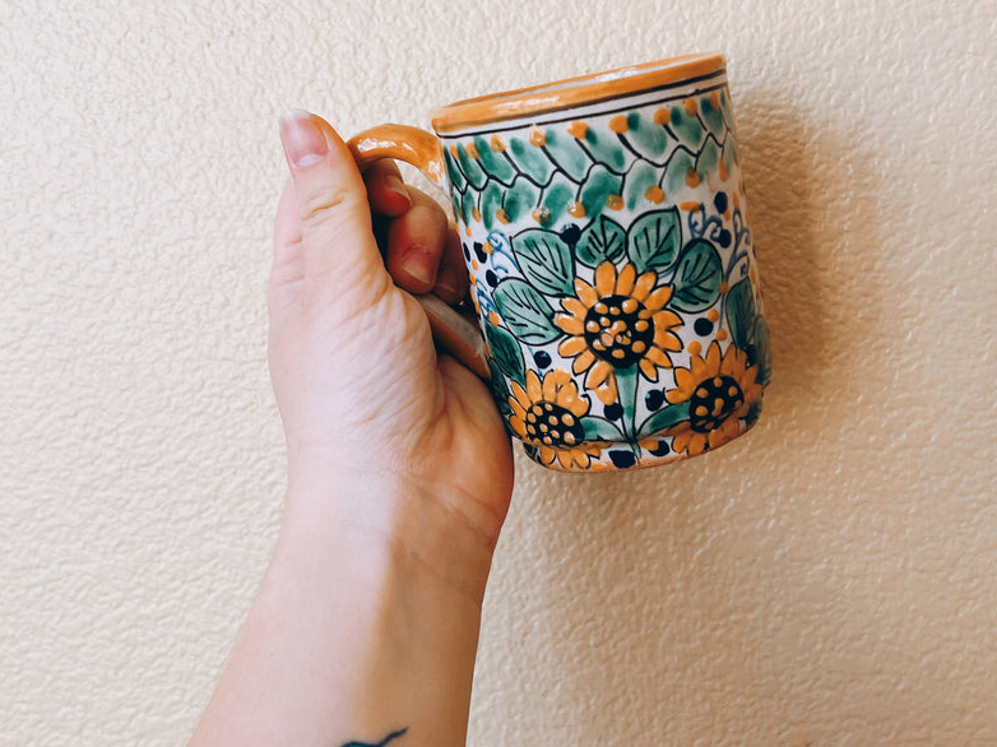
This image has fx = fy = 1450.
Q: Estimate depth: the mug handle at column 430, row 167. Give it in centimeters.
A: 42 cm
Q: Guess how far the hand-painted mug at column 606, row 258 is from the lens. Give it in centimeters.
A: 38 cm
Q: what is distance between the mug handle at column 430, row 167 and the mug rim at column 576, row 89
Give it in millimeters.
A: 60 mm
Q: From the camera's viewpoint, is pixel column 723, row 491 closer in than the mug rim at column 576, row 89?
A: no
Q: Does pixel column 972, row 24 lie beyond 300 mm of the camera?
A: yes
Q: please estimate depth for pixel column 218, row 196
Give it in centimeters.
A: 48 cm
